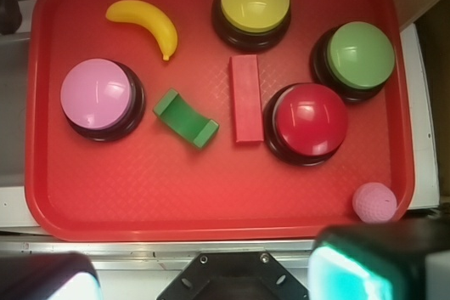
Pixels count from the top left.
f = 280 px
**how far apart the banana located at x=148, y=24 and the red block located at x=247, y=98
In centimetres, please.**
13.3 cm.

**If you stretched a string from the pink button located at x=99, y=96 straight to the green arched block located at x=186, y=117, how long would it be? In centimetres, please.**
8.5 cm.

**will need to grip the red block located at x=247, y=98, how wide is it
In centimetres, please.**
2.8 cm.

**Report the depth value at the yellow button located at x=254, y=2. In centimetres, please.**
27.1 cm.

